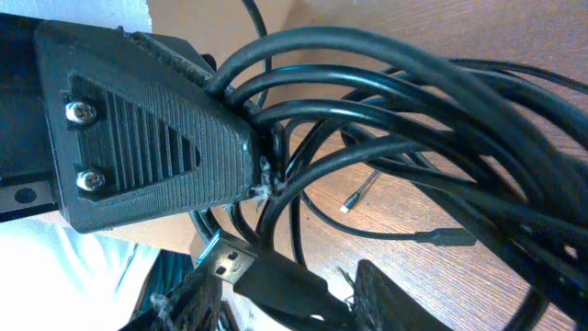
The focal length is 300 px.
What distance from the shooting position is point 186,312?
0.064m

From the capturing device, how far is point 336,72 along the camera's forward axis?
2.73 inches

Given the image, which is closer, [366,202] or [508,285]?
[508,285]

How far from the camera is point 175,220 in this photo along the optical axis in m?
0.834

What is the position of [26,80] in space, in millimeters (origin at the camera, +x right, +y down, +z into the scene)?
(-83, -26, 92)

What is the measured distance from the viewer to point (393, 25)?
0.405m

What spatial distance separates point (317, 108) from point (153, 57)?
2.14 inches

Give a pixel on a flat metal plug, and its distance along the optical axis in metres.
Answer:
[234,265], 0.090 metres

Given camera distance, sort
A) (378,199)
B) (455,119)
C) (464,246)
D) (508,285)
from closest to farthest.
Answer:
(455,119), (508,285), (464,246), (378,199)

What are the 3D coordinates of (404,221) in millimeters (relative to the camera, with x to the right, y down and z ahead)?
(106, 53, 278)

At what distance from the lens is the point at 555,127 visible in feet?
0.662

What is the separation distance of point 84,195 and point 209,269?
0.049 metres

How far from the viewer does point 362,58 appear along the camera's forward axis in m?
0.439

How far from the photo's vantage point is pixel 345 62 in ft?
1.564

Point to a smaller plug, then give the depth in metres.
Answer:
(357,195), 0.343 metres

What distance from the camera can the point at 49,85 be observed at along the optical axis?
3.53 inches

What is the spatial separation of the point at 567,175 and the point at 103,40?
12.0 cm

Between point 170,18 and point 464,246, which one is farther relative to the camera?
point 170,18

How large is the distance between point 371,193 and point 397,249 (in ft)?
0.233
